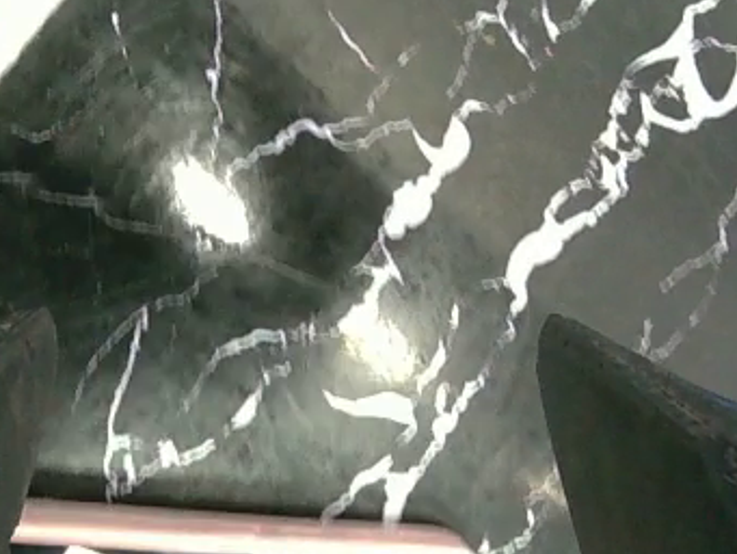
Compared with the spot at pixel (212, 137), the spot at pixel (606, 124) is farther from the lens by 0.03 metres.
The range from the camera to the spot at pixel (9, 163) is 0.16 metres.
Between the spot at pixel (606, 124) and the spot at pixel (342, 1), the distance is 0.07 metres.
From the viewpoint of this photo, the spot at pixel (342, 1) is 0.17 metres away.
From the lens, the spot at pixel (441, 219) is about 0.19 metres away.
